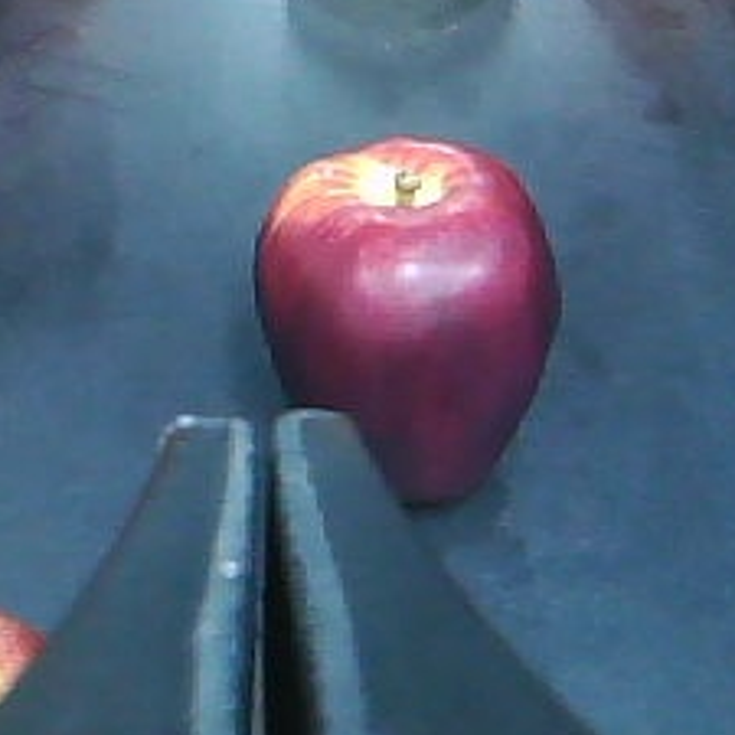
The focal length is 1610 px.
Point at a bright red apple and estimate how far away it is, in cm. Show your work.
Pixel: (403, 253)
Opposite edges: (364, 145), (468, 492)
Size in the image = sqrt((468 - 364)^2 + (492 - 145)^2) = 362 px
Real size ≈ 8.8 cm
Distance = focal length * real size / size in the image = 1610 * 8.8 / 362 = 39.1 cm
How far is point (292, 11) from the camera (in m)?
0.59
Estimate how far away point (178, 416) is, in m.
0.43
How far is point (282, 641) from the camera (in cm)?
10.2
